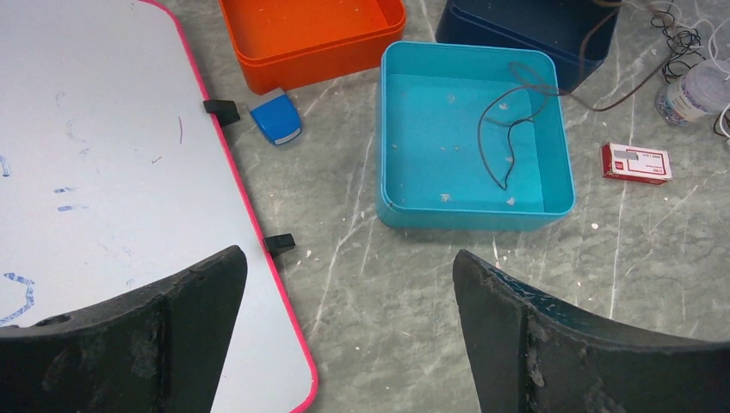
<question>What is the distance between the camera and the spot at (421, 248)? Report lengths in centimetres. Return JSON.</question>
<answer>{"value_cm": 38.0}</answer>
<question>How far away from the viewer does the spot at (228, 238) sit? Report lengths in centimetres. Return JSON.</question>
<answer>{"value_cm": 32.2}</answer>
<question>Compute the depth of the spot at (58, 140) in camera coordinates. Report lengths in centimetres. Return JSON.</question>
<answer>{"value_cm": 26.1}</answer>
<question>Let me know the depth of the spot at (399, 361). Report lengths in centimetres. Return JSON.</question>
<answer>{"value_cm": 34.8}</answer>
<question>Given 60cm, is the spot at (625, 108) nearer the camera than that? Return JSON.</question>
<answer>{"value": true}</answer>
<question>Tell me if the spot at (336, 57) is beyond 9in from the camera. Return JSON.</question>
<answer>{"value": true}</answer>
